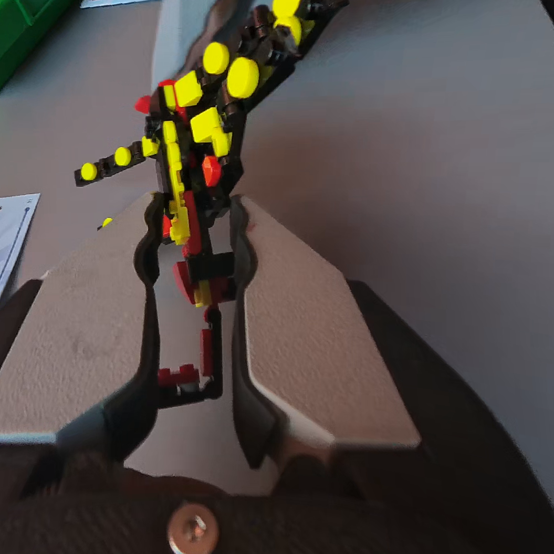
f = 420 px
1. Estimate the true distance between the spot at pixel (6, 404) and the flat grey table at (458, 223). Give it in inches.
About 7.5 in.
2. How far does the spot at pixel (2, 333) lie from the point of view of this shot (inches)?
It's roughly 2.9 in from the lens.
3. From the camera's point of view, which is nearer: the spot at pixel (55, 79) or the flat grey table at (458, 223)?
That would be the flat grey table at (458, 223).
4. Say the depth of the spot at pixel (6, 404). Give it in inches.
Its depth is about 2.5 in.
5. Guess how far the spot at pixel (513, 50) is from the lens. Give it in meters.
About 0.252 m.
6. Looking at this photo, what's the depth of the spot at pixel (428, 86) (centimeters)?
Close to 24.4 cm.
